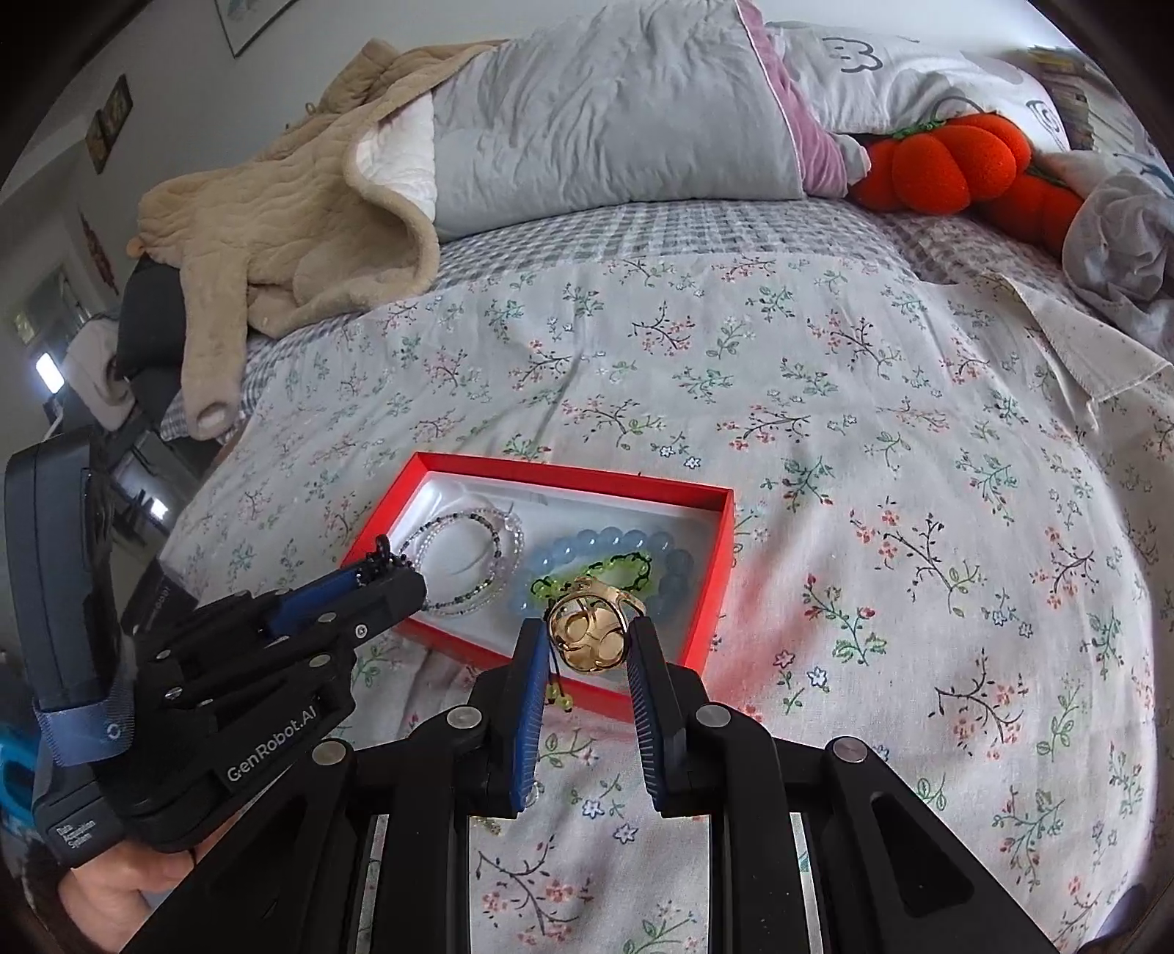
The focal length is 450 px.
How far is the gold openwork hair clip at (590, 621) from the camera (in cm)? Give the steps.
True size ~ 2.6 cm
Edges: (571, 669), (606, 584)
Apparent size = sqrt((606 - 571)**2 + (669 - 584)**2) = 92 px
Distance from the camera = focal length * true size / apparent size = 450 * 2.6 / 92 = 12.7 cm
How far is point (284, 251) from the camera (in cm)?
66.7
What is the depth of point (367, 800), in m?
0.060
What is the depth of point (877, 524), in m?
0.203
